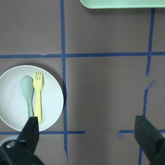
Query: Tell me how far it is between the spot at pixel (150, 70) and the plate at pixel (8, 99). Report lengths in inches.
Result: 16.5 in.
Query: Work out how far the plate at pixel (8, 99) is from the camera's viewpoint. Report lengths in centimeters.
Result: 46.4 cm.
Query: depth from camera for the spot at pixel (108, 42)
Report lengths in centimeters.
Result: 44.2 cm.
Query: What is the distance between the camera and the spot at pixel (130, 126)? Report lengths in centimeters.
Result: 50.1 cm.
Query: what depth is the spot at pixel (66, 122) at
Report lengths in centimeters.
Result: 49.1 cm.
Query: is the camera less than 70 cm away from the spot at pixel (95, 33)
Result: Yes.
